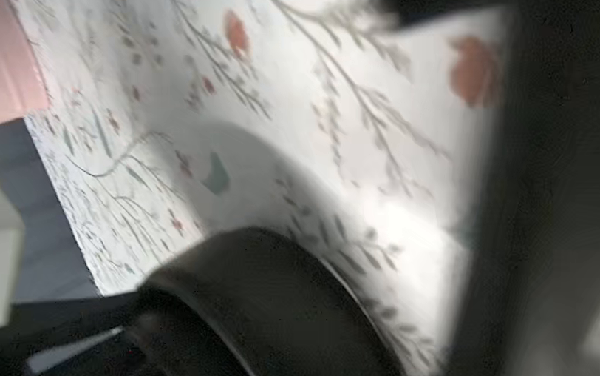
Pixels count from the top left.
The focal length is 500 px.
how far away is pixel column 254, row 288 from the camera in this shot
0.14 metres
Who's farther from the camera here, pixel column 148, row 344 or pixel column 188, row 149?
Pixel column 188, row 149
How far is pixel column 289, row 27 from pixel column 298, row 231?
0.06 metres
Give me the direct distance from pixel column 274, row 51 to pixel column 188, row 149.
0.09 metres
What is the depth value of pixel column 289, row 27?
0.12 metres
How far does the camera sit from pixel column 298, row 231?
0.16 metres
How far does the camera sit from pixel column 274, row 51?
0.13 metres
